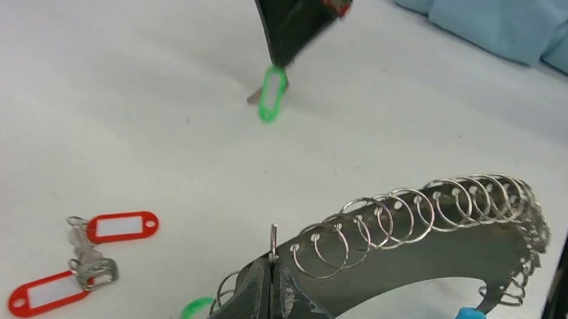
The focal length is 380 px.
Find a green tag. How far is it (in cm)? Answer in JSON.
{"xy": [275, 80], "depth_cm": 31.7}
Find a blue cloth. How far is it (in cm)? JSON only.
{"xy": [525, 22], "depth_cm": 39.3}
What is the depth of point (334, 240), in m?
0.154
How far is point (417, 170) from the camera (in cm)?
31.7
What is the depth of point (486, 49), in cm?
42.5
